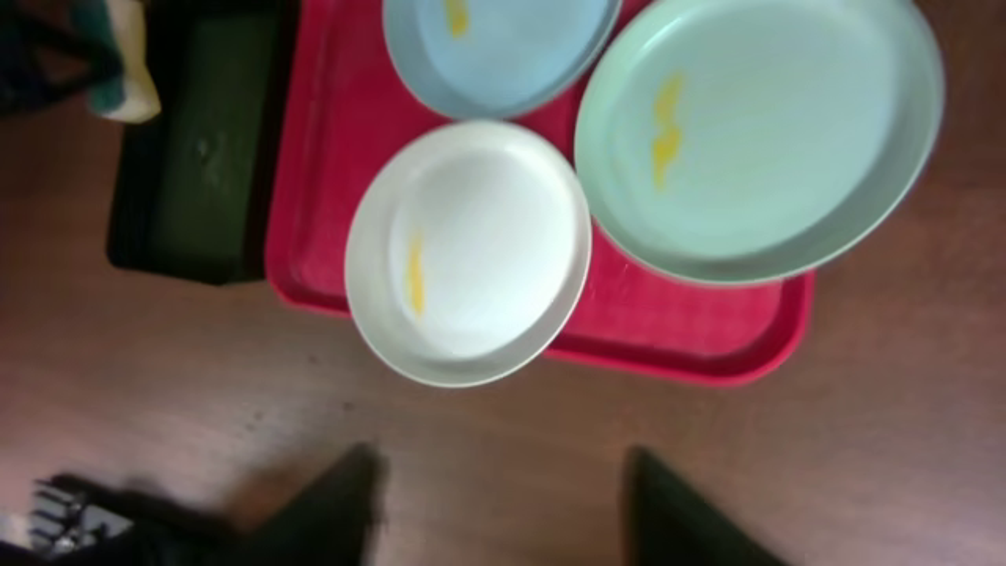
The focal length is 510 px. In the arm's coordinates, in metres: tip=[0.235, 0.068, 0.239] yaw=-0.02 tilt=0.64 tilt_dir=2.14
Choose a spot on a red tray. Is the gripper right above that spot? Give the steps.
Red tray: pixel (657, 327)
Going straight down, the gripper lands at: (649, 371)
Gap right in the picture ~ 0.004 m
Gap up in the picture ~ 0.027 m
Picture right, in the arm's axes = (cos(yaw), sin(yaw)) = (cos(-0.02), sin(-0.02)) = (1.000, -0.020)
Picture up, in the arm's axes = (-sin(yaw), cos(yaw)) = (0.020, 1.000)
Move = gap right * picture right + gap up * picture up = 0.004 * (1.000, -0.020) + 0.027 * (0.020, 1.000) = (0.005, 0.027) m
Goal = tip + move = (0.235, 0.068) + (0.005, 0.027) = (0.240, 0.095) m
Distance to move = sqrt(0.005**2 + 0.027**2) = 0.027 m
Lined up (within 0.02 m)? 0.027 >= 0.02, so no
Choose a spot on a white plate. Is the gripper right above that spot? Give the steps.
White plate: pixel (469, 244)
Going straight down, the gripper lands at: (649, 371)
Gap right in the picture ~ -0.126 m
Gap up in the picture ~ 0.087 m
Picture right, in the arm's axes = (cos(yaw), sin(yaw)) = (cos(-0.02), sin(-0.02)) = (1.000, -0.020)
Picture up, in the arm's axes = (-sin(yaw), cos(yaw)) = (0.020, 1.000)
Move = gap right * picture right + gap up * picture up = -0.126 * (1.000, -0.020) + 0.087 * (0.020, 1.000) = (-0.124, 0.090) m
Goal = tip + move = (0.235, 0.068) + (-0.124, 0.090) = (0.111, 0.158) m
Distance to move = sqrt((-0.124)**2 + 0.090**2) = 0.153 m
Lined up (within 0.02 m)? 0.153 >= 0.02, so no
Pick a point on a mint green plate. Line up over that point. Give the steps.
Mint green plate: pixel (763, 107)
Going straight down, the gripper lands at: (649, 371)
Gap right in the picture ~ 0.069 m
Gap up in the picture ~ 0.156 m
Picture right, in the arm's axes = (cos(yaw), sin(yaw)) = (cos(-0.02), sin(-0.02)) = (1.000, -0.020)
Picture up, in the arm's axes = (-sin(yaw), cos(yaw)) = (0.020, 1.000)
Move = gap right * picture right + gap up * picture up = 0.069 * (1.000, -0.020) + 0.156 * (0.020, 1.000) = (0.072, 0.155) m
Goal = tip + move = (0.235, 0.068) + (0.072, 0.155) = (0.307, 0.223) m
Distance to move = sqrt(0.072**2 + 0.155**2) = 0.171 m
Lined up already (within 0.02 m)? 0.171 >= 0.02, so no
